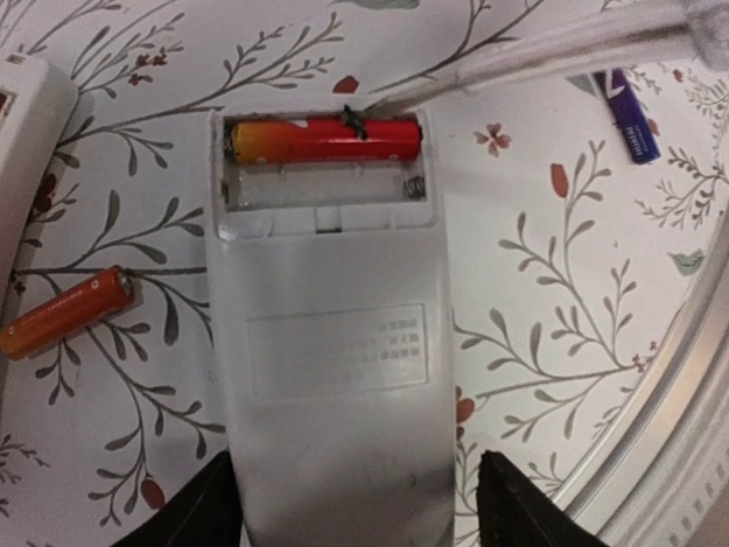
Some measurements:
Q: What distance separates the surface at (479, 219) from the surface at (219, 14), in mm?
A: 96
Q: Quick one: depth of the surface at (219, 14), in mm?
A: 92
Q: distance from the surface at (408, 90) to the surface at (89, 179), in mm?
A: 91
Q: Please give distance of the surface at (552, 286) from the surface at (456, 244). [mm]
A: 35
